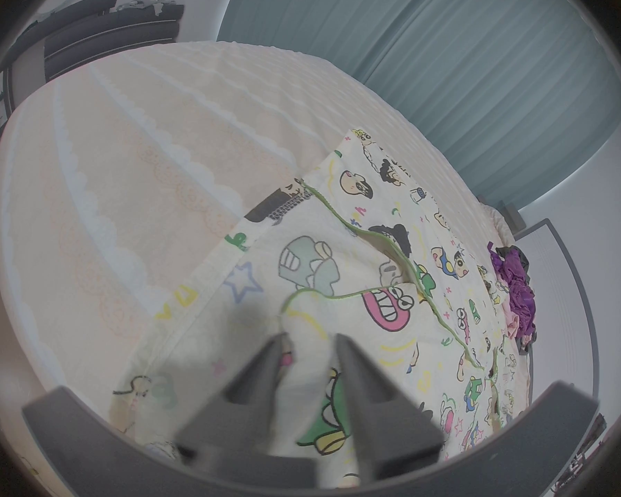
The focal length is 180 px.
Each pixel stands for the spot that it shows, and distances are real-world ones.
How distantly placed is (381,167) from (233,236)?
0.785ft

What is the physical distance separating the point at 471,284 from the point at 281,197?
0.340m

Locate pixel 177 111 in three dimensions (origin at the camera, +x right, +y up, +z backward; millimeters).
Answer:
(-133, 136, -125)

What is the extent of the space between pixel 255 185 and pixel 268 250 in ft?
0.189

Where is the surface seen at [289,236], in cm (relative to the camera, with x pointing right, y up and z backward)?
(-1.4, 0.8, -11.6)

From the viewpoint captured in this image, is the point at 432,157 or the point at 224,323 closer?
the point at 224,323

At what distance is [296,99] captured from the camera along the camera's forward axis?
243 mm

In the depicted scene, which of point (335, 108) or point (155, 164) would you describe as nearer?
point (155, 164)

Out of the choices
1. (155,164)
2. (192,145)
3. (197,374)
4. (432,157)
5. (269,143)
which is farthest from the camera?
(432,157)

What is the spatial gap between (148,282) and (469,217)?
75.0 cm

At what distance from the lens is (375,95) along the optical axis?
0.745m

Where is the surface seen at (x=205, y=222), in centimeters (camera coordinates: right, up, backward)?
(-6.4, 1.6, -10.0)

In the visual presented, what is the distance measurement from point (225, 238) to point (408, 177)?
31.2 centimetres

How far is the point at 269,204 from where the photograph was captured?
0.113m

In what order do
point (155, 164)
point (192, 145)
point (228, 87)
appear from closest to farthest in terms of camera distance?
1. point (155, 164)
2. point (192, 145)
3. point (228, 87)

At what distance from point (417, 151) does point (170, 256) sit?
0.659m

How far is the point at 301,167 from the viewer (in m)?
0.162

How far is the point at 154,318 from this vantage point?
63 mm

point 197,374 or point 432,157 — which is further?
point 432,157

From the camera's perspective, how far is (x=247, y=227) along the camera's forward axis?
0.105 meters

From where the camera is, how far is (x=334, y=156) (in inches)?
7.07

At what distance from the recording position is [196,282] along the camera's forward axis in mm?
80

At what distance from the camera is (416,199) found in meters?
0.273
